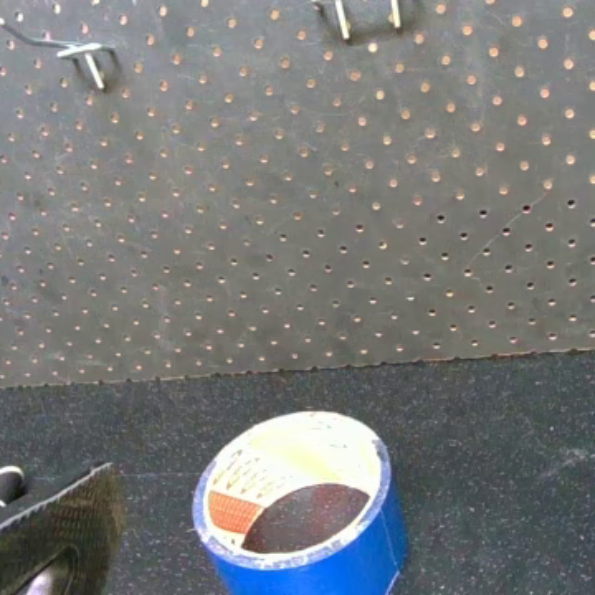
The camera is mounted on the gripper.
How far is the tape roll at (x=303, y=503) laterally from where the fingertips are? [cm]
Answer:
That's 3.8 centimeters to the left.
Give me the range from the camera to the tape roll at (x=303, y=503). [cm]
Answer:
29.1 centimeters from the camera.
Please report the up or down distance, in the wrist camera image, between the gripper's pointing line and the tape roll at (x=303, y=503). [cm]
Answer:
Move 15.9 centimeters down.
